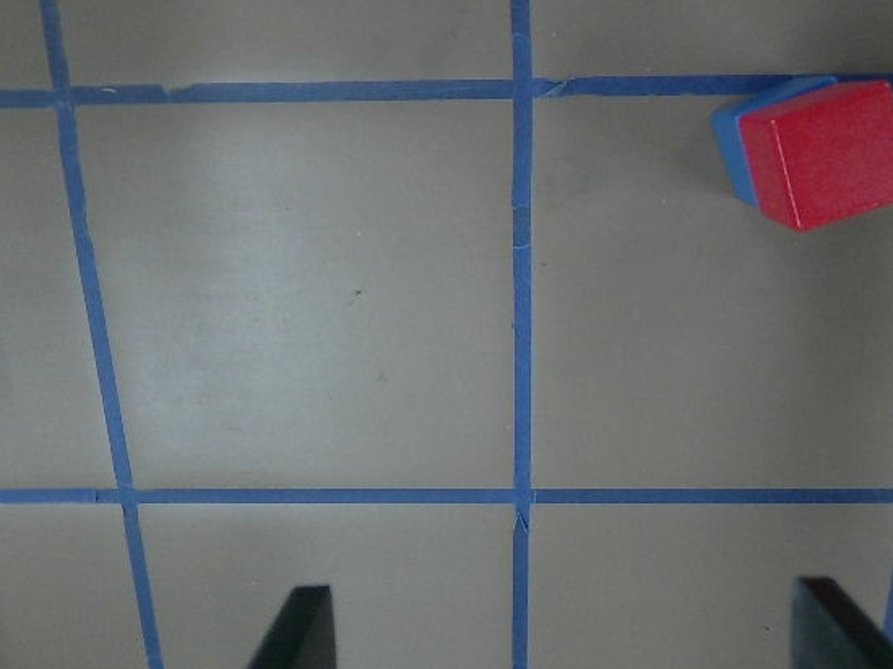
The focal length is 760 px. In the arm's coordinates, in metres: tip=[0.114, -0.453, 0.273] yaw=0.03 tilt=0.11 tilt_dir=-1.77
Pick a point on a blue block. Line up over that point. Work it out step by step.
Blue block: at (728, 119)
Where the gripper would land: (534, 322)
Offset right in the image ≈ 0.094 m
Offset up in the image ≈ 0.107 m
Image right, in the arm's axes = (cos(yaw), sin(yaw)) = (cos(0.03), sin(0.03)) = (1.000, 0.030)
Image up, in the arm's axes = (-sin(yaw), cos(yaw)) = (-0.030, 1.000)
Move = offset right × image right + offset up × image up = 0.094 × (1.000, 0.030) + 0.107 × (-0.030, 1.000) = (0.091, 0.110) m
Goal = tip + move = (0.114, -0.453) + (0.091, 0.110) = (0.205, -0.343) m
Length of the move = √(0.091² + 0.110²) = 0.143 m
Lined up before the move (within 0.02 m)? 0.143 ≥ 0.02, so no
